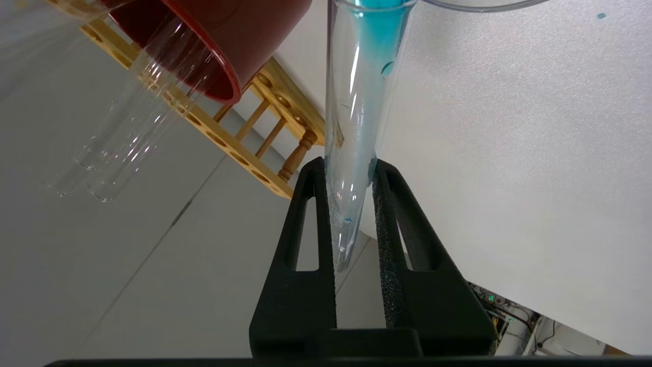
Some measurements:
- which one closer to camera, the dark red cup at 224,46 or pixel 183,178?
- The dark red cup at 224,46
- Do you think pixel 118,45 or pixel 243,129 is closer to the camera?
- Pixel 118,45
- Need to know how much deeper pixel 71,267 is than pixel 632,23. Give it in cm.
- 31.6 cm
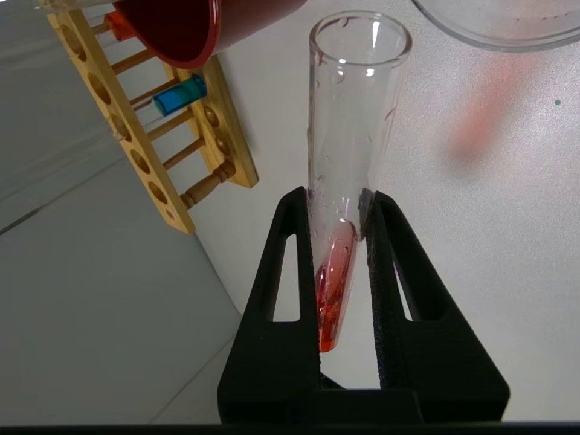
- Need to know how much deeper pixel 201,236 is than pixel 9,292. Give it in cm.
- 15.3 cm
